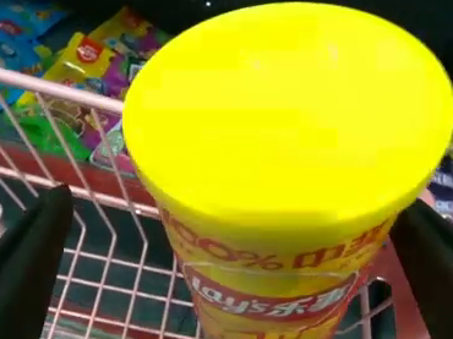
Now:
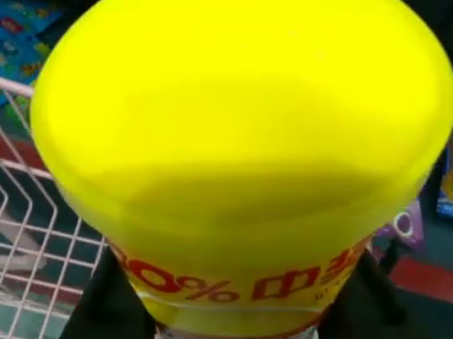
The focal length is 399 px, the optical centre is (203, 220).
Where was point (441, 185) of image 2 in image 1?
out of view
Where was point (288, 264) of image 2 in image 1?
on the gripper
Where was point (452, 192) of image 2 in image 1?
out of view
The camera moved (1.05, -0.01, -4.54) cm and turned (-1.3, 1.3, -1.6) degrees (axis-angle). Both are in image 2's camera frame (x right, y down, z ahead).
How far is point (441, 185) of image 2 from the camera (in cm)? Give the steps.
In image 1: out of view, so can't triangulate
Depth ≈ 48.9 cm
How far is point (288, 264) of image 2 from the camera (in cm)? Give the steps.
In image 1: it moves with the camera, so can't triangulate
Depth ≈ 5.6 cm
